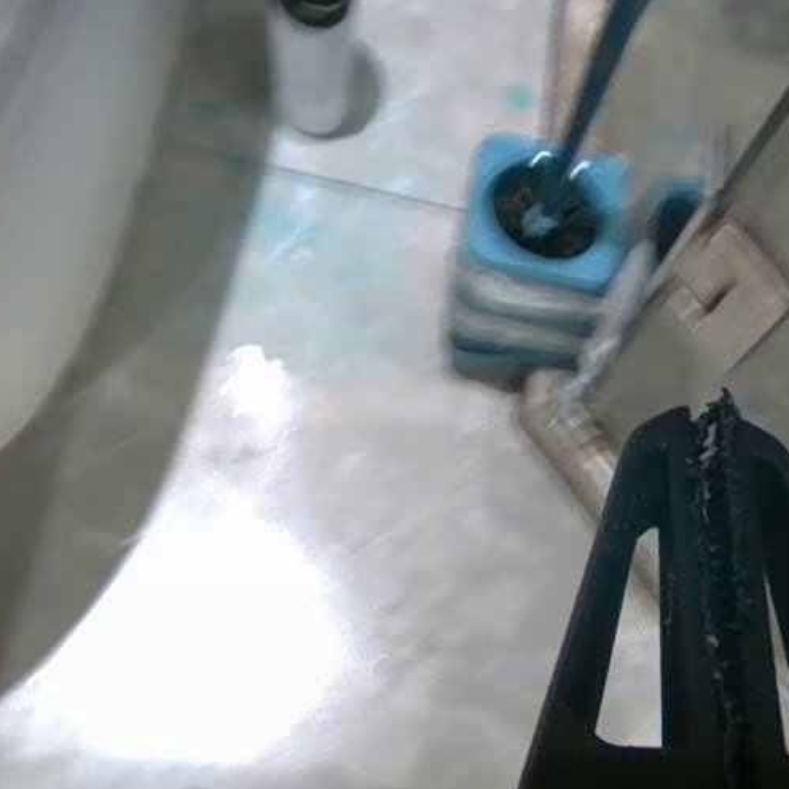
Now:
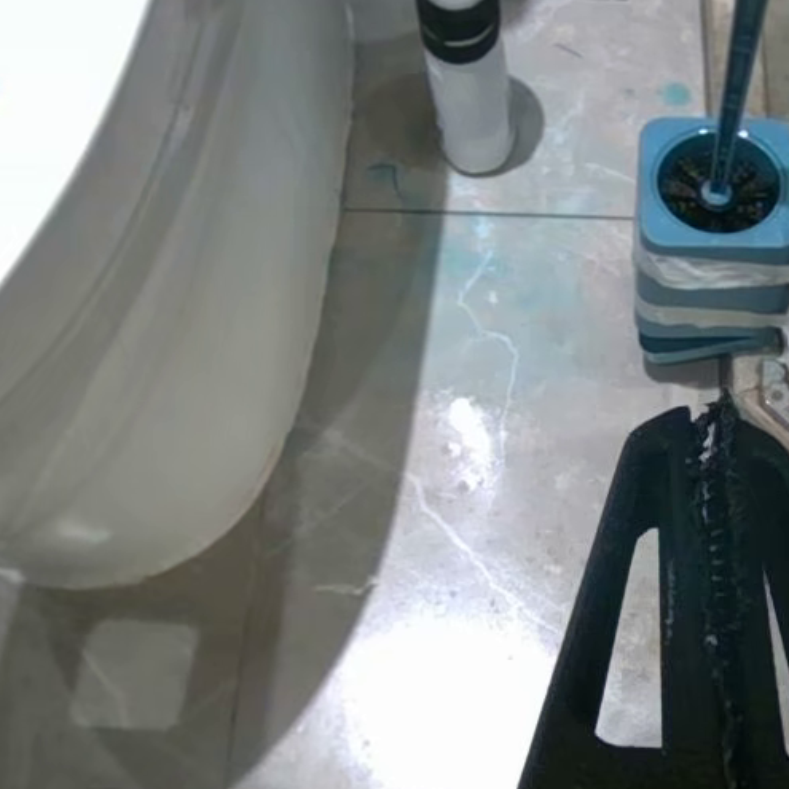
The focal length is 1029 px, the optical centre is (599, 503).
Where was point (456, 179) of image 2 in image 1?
[285, 134]
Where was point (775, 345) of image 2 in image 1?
[576, 365]
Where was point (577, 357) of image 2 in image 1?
[382, 342]
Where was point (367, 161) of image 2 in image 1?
[192, 96]
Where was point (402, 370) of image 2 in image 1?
[200, 321]
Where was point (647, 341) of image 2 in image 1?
[456, 340]
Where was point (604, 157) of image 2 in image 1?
[439, 144]
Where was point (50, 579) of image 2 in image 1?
out of view
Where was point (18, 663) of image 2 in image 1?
out of view
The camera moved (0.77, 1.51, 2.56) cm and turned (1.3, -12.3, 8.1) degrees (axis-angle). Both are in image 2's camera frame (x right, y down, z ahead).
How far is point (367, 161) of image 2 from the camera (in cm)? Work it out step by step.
Match in image 1: (192, 96)
Lens distortion: small
Without the rotation = (192, 96) rotated by (-1.3, 12.3, -8.1) degrees = (386, 189)
Shift in y = 189 − 161 = 28 px
Pixels from centre = 189 − 503 = -314 px
Depth = (focal length × move down − pixels from centre × move ahead) ÷ shift = (1029 × 1.51 − (-314) × 2.56) ÷ 28 = (1553.79 − (-803.84)) ÷ 28 = 2357.63 ÷ 28 = 84.2 cm
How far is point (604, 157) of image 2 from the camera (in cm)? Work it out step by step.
Match in image 1: (439, 144)
Lens distortion: small
Without the rotation = (439, 144) rotated by (-1.3, 12.3, -8.1) degrees = (615, 185)
Shift in y = 185 − 157 = 28 px
Pixels from centre = 185 − 503 = -318 px
Depth = (focal length × move down − pixels from centre × move ahead) ÷ shift = (1029 × 1.51 − (-318) × 2.56) ÷ 28 = (1553.79 − (-814.08)) ÷ 28 = 2367.87 ÷ 28 = 84.6 cm
